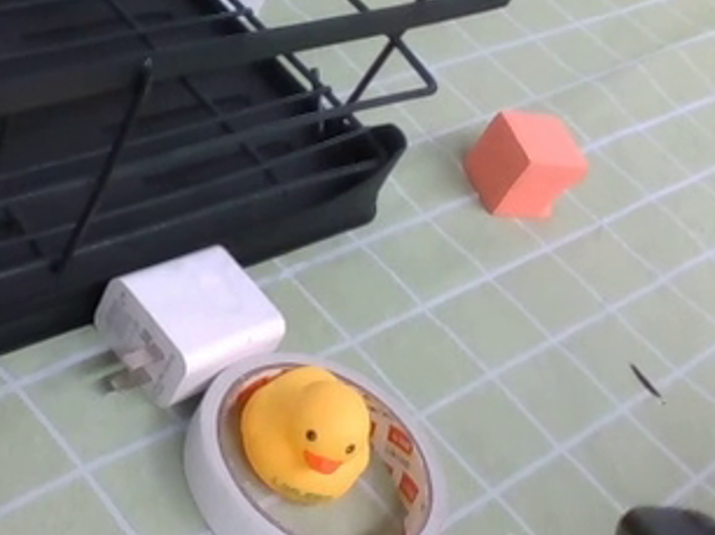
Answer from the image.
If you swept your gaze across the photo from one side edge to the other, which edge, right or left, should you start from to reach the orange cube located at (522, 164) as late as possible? left
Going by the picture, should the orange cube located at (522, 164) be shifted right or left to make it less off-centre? left
